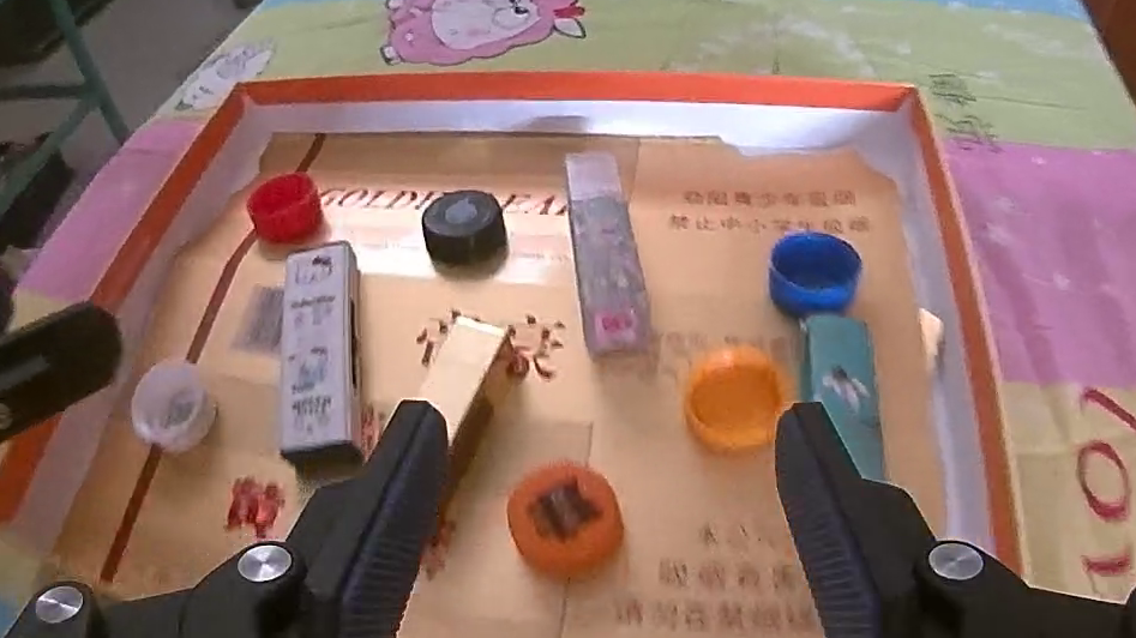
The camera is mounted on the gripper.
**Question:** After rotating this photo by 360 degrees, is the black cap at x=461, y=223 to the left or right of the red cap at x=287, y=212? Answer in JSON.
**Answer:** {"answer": "right"}

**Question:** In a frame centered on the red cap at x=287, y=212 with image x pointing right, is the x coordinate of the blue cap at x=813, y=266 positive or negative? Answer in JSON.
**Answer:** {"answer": "positive"}

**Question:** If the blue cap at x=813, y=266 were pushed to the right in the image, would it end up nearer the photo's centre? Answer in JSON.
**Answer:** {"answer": "no"}

